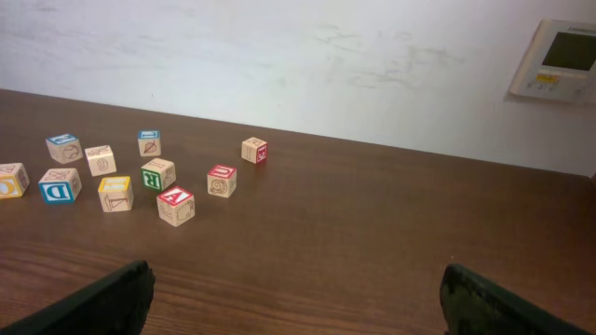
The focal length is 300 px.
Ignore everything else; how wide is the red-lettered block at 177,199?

4.6cm

